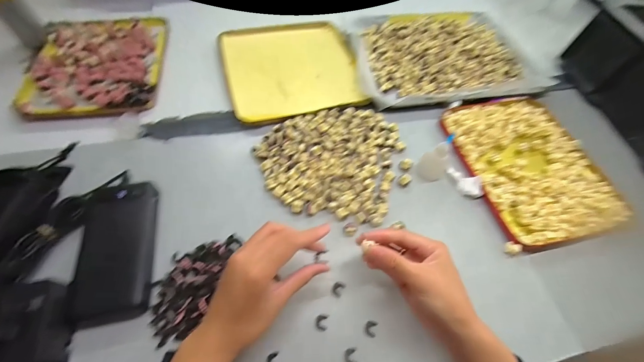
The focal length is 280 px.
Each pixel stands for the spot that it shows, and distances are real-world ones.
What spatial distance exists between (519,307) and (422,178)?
7.81 inches

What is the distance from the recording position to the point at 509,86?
520 millimetres

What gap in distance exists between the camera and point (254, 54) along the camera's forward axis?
534mm

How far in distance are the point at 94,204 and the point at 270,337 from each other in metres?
0.26

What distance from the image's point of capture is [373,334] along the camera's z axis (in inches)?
12.28

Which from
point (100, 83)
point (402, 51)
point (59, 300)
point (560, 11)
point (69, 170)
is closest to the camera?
point (59, 300)

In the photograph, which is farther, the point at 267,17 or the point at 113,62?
the point at 267,17

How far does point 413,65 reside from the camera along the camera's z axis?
21.06 inches

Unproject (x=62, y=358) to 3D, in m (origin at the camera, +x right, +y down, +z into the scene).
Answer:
(-0.252, 0.173, 0.276)

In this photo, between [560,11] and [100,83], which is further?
[560,11]

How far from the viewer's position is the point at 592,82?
1.723 feet

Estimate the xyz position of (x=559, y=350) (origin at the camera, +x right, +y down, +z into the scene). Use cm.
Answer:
(26.7, 19.1, 32.0)

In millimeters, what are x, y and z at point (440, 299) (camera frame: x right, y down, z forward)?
(110, 111, 265)

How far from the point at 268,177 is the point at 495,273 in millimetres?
322

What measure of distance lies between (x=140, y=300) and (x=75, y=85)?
378mm

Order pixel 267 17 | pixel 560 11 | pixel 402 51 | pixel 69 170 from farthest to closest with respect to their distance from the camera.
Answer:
pixel 560 11, pixel 267 17, pixel 402 51, pixel 69 170

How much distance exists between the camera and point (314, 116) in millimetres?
458

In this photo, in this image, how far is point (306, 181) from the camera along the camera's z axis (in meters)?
0.40

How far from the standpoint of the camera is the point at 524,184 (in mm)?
418

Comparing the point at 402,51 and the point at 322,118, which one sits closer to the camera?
the point at 322,118

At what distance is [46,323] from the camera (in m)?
0.27

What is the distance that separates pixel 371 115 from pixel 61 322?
0.46m

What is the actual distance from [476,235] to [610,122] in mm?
376
